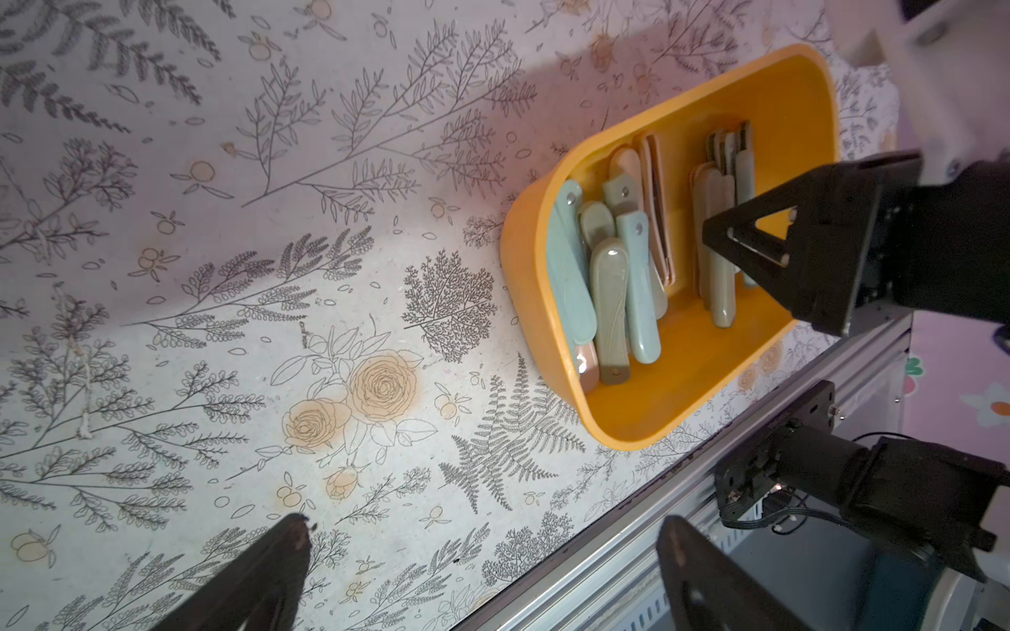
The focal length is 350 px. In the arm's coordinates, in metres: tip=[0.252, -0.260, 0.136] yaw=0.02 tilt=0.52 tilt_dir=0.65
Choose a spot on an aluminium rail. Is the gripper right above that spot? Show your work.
Aluminium rail: at (629, 547)
Spot straight below the gripper: (401, 382)
Error right in the picture ≈ 0.198 m
Error up in the picture ≈ -0.175 m
Picture right, in the arm's axes = (cos(yaw), sin(yaw)) = (cos(0.02), sin(0.02)) = (1.000, 0.020)
Picture up, in the arm's axes = (-sin(yaw), cos(yaw)) = (-0.020, 1.000)
Move = error right · picture right + error up · picture up = 0.198 · (1.000, 0.020) + (-0.175) · (-0.020, 1.000) = (0.202, -0.171) m
Target = tip + move = (0.252, -0.260) + (0.202, -0.171) = (0.454, -0.431) m
Length of the move = √(0.202² + (-0.171)²) = 0.265 m
Lined up (within 0.02 m)? 0.265 ≥ 0.02, so no
